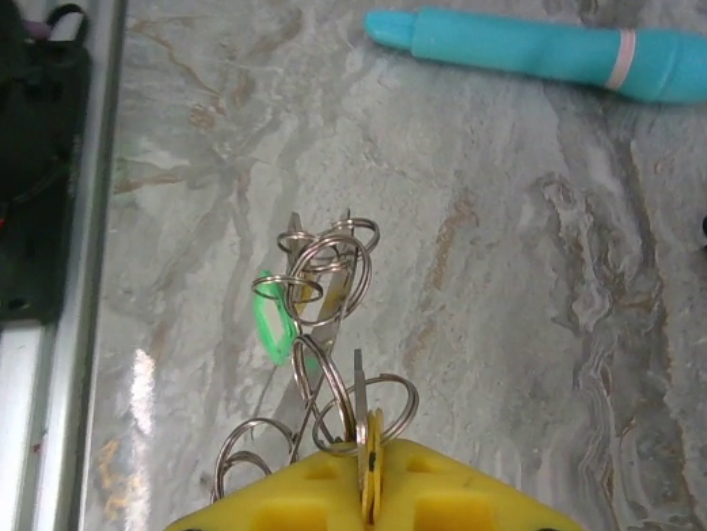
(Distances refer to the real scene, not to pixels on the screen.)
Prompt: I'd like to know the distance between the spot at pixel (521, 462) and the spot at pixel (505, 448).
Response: 10 millimetres

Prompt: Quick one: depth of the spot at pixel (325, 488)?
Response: 74 millimetres

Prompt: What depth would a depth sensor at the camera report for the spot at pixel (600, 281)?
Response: 308 millimetres

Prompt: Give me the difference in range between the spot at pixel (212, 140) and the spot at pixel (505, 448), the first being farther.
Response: 73 millimetres

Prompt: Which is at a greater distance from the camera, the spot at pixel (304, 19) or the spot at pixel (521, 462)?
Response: the spot at pixel (304, 19)

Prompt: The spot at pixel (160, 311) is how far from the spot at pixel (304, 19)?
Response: 235 millimetres

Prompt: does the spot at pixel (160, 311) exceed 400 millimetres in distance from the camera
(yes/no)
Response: no

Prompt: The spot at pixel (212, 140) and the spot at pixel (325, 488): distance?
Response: 302 millimetres

